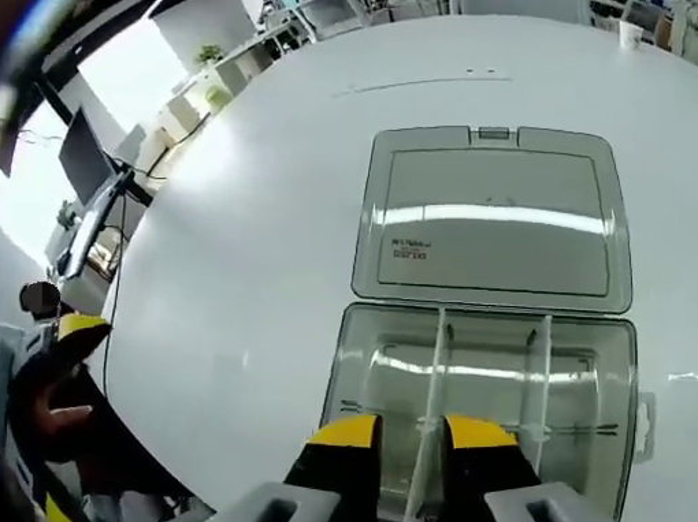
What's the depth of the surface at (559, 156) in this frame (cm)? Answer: Approximately 13.6 cm
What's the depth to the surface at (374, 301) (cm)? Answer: Approximately 16.4 cm
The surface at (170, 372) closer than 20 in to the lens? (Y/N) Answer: Y
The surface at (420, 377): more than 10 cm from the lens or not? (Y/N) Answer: Y
